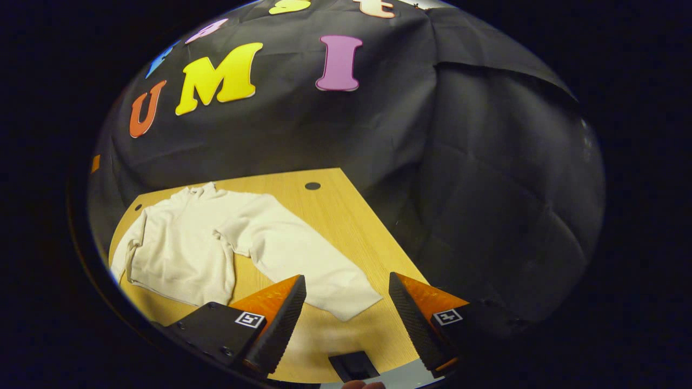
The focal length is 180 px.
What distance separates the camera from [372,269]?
315 millimetres

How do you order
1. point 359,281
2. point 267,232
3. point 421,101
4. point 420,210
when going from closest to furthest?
point 359,281 → point 267,232 → point 421,101 → point 420,210

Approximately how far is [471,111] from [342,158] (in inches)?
22.73

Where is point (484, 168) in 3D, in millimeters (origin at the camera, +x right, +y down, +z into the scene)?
(458, -115, 432)

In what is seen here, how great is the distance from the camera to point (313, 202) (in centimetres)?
51.7

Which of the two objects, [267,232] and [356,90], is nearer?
[267,232]

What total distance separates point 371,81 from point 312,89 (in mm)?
235

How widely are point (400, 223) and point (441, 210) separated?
31.3cm

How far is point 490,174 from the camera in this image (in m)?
0.414

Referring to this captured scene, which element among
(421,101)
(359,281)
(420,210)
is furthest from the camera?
(420,210)

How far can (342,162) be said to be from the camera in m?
0.727

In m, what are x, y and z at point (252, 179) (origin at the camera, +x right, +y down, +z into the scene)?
(-0.387, -0.091, 0.627)

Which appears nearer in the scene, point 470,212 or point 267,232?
point 267,232

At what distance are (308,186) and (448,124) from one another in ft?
2.010

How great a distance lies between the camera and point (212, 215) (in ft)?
1.283

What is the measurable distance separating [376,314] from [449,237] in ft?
1.725

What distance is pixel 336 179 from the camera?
0.667 metres

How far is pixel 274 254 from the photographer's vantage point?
324 millimetres

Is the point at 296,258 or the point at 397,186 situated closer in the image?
the point at 296,258

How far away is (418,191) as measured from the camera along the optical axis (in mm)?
770

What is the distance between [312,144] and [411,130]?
1.410 feet

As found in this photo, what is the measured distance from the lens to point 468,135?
18.34 inches

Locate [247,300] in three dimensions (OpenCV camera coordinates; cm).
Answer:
(-6.6, 7.7, 8.1)
